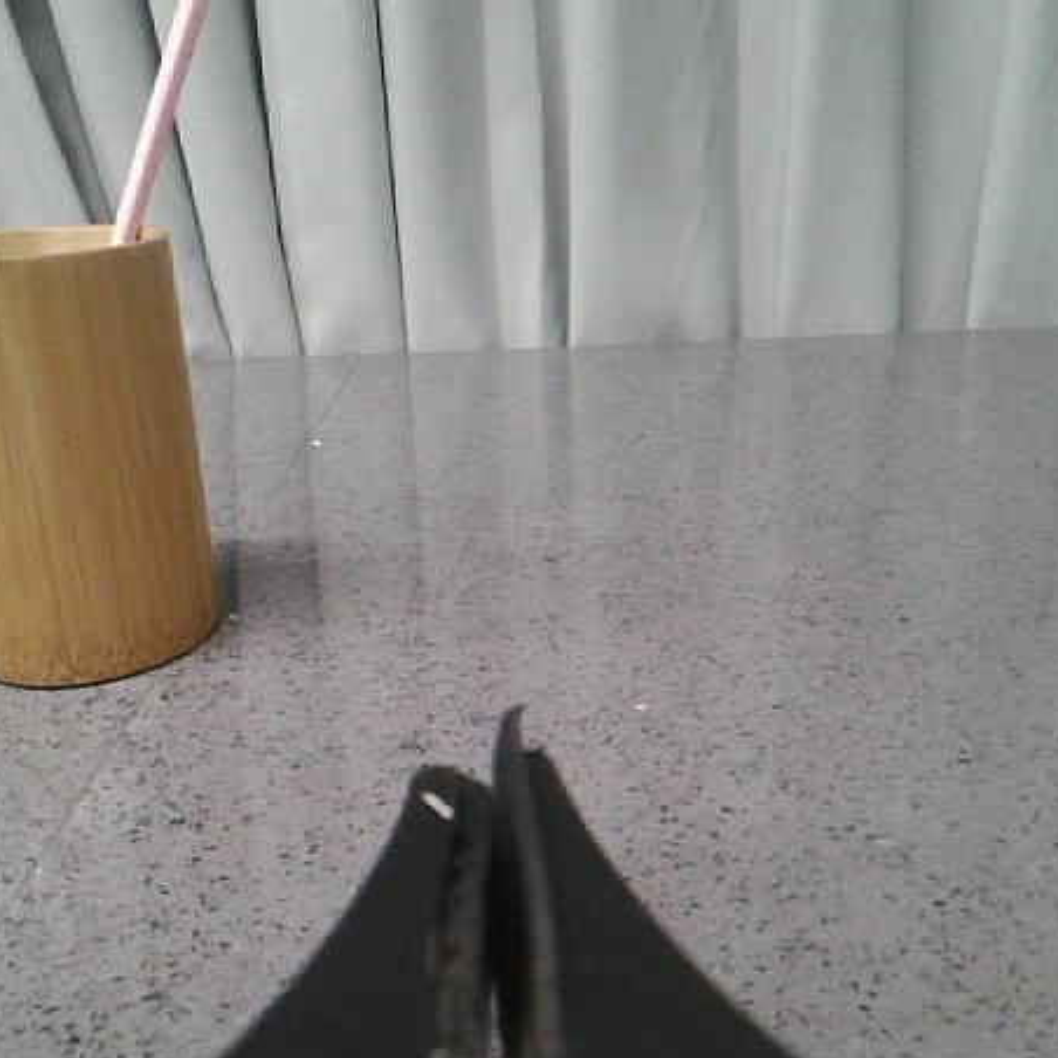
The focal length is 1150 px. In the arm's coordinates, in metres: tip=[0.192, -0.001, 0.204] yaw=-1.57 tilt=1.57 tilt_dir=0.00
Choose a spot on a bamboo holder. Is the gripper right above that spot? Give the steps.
Bamboo holder: at (64, 457)
Spot straight below the gripper: below the image
Gap right in the image: about -0.121 m
Gap up in the image: about 0.220 m
Image right, in the arm's axes = (cos(yaw), sin(yaw)) = (cos(-1.57), sin(-1.57)) = (0.001, -1.000)
Image up, in the arm's axes = (-sin(yaw), cos(yaw)) = (1.000, 0.001)
Move = gap right * image right + gap up * image up = -0.121 * (0.001, -1.000) + 0.220 * (1.000, 0.001) = (0.220, 0.121) m
New position = tip + move = (0.192, -0.001) + (0.220, 0.121) = (0.412, 0.120) m
Length of the move = sqrt(0.220^2 + 0.121^2) = 0.251 m
Lined up (within 0.02 m)? 0.251 >= 0.02, so no
